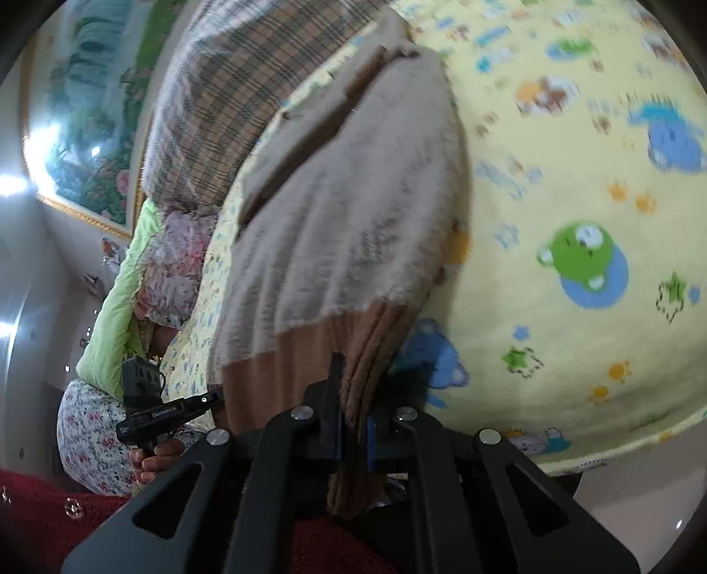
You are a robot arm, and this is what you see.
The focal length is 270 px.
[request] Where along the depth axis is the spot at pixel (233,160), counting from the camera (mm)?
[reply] Roughly 688 millimetres from the viewpoint.
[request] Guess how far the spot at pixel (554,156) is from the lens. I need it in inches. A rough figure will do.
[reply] Maybe 3 inches.
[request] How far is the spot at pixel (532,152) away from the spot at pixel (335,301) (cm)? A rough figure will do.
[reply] Straight line: 12 centimetres.
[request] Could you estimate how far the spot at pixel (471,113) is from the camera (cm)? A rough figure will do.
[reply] Close to 11 centimetres.
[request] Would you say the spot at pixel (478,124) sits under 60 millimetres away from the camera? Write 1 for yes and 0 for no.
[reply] 0
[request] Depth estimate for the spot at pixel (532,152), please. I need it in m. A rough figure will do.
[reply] It's 0.08 metres away.
